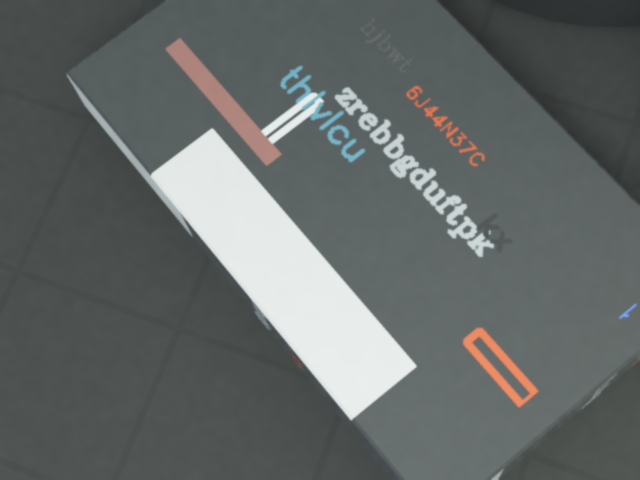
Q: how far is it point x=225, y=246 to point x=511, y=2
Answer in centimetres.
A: 11.1 cm
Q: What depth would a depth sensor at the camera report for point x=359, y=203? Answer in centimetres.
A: 30.7 cm
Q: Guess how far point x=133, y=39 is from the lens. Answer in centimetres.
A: 32.7 cm
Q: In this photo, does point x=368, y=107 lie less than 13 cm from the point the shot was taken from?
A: Nope
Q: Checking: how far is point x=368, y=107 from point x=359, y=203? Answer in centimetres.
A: 2.7 cm
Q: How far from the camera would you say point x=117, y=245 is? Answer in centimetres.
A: 33.2 cm
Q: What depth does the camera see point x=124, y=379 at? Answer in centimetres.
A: 32.0 cm
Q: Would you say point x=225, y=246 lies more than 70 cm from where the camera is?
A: Nope
